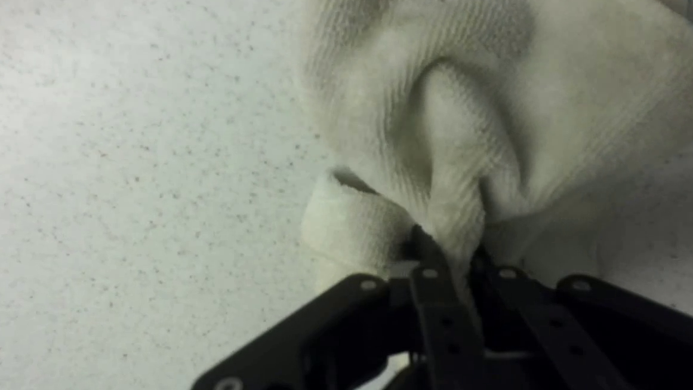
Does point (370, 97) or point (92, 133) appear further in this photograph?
point (92, 133)

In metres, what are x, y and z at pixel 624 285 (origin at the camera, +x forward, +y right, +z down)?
(0.175, 0.114, 0.037)

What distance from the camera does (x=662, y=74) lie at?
13.1 centimetres

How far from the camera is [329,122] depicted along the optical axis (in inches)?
6.18

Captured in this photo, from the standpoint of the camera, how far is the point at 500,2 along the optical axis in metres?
0.136

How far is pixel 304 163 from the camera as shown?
0.176 m

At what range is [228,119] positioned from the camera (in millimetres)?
172

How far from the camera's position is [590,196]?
0.514 feet

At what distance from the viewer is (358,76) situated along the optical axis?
149mm

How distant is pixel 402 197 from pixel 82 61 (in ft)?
0.435

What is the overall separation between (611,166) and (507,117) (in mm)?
38

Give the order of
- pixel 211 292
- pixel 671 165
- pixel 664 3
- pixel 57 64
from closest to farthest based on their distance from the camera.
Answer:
pixel 664 3 → pixel 671 165 → pixel 57 64 → pixel 211 292

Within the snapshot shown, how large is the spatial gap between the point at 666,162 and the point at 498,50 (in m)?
0.073

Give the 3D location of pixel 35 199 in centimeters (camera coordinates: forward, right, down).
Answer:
(20.6, -14.3, 0.2)

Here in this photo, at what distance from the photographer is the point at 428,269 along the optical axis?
129 mm

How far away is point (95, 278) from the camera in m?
0.221

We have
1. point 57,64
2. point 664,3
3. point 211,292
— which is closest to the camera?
point 664,3

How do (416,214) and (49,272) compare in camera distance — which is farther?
(49,272)

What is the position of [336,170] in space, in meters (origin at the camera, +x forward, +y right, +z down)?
(0.172, -0.004, -0.010)

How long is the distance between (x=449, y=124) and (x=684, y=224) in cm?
10.0

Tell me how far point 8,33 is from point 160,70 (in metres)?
0.061

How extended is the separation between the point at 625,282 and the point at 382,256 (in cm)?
10.3

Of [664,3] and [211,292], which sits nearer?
[664,3]
